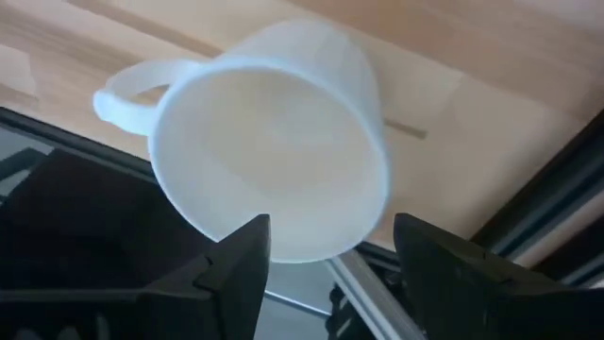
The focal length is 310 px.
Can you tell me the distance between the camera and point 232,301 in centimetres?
6.7

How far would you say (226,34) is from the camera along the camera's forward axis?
0.170 meters

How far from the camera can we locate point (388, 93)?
17.4 cm

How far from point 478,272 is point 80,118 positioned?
26.5 centimetres

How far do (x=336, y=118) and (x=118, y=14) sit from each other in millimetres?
139

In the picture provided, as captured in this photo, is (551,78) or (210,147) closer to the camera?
(210,147)

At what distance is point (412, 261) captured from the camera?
9.1 cm

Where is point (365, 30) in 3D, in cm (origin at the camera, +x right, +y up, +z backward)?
(3.2, 7.2, -15.7)

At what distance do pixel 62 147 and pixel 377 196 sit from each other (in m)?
0.263

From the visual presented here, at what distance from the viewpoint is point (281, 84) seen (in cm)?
17.3

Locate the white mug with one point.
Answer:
(282, 142)

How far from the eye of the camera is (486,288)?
61 millimetres

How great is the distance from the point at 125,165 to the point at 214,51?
0.426ft

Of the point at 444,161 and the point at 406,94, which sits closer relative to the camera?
the point at 406,94

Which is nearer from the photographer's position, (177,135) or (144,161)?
(177,135)

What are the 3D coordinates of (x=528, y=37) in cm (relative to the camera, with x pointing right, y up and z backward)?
(10.8, 6.4, -14.5)

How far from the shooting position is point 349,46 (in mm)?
155

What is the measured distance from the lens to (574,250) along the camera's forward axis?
0.197 m
